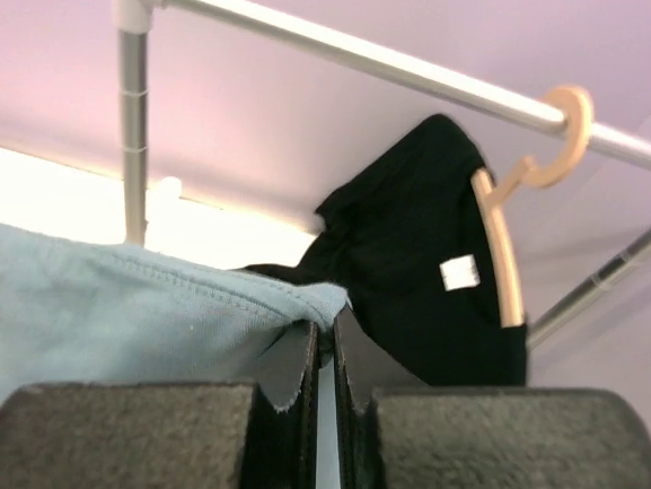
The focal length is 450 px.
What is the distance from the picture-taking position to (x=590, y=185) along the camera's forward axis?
62.0 cm

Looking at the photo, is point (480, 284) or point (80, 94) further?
point (80, 94)

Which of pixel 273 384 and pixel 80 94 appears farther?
pixel 80 94

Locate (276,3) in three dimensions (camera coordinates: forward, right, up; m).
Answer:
(0.508, -0.056, 0.277)

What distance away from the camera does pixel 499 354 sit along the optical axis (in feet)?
1.130

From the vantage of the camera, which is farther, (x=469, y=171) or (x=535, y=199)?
(x=535, y=199)

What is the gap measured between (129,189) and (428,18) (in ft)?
1.231

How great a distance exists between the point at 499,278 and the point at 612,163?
1.167 ft

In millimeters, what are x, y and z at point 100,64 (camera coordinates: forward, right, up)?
(594, -301, 241)

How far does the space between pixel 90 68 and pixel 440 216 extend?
0.504m

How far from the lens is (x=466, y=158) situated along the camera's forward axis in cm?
45.9

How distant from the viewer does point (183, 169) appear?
0.716 metres

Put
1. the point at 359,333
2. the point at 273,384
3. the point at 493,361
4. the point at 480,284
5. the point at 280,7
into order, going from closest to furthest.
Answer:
the point at 273,384
the point at 359,333
the point at 493,361
the point at 480,284
the point at 280,7

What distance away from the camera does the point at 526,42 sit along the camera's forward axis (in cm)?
50.4

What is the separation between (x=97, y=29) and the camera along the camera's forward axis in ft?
1.832

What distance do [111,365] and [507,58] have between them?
539 mm

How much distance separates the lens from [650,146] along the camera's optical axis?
1.100ft

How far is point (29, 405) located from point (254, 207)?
0.712 meters

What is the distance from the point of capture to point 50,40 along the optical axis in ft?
1.890

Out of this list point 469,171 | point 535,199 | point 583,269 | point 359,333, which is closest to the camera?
point 359,333

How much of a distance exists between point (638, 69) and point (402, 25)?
282mm

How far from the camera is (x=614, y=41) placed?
490mm

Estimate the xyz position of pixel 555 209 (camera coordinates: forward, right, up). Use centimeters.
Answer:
(67.0, 35.2, 5.3)
